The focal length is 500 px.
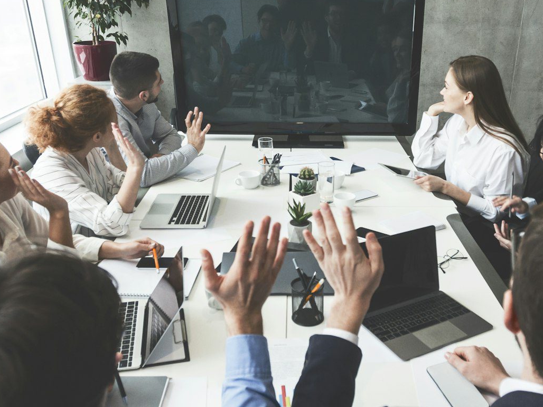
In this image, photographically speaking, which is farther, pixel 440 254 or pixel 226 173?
pixel 226 173

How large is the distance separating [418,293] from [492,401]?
389mm

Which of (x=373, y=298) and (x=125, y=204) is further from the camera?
(x=125, y=204)

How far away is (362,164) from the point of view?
270 cm

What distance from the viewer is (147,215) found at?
211 cm

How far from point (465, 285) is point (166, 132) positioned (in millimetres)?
2065

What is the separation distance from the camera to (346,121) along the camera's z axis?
3067mm

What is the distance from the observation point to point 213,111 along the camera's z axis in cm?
308

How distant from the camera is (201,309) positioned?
153cm

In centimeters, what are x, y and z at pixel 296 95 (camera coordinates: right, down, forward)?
(15, -66, 302)

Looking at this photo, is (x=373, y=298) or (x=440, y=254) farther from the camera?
(x=440, y=254)

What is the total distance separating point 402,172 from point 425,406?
156cm

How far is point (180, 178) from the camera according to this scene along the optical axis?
2.54 m

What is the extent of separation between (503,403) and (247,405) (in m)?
0.40

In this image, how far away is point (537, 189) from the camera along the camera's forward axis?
2.43 meters

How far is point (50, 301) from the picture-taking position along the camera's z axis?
0.59 m

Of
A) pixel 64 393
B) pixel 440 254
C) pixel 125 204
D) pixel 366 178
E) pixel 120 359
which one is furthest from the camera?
pixel 366 178

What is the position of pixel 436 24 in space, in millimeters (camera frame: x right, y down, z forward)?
(1347, -1464, 4000)

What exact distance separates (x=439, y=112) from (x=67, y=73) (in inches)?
126

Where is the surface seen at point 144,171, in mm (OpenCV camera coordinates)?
(-606, -158, 2431)

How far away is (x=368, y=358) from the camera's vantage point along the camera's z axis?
1.30 metres

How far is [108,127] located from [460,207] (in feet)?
5.42

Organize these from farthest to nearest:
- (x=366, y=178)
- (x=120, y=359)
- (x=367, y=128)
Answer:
(x=367, y=128)
(x=366, y=178)
(x=120, y=359)
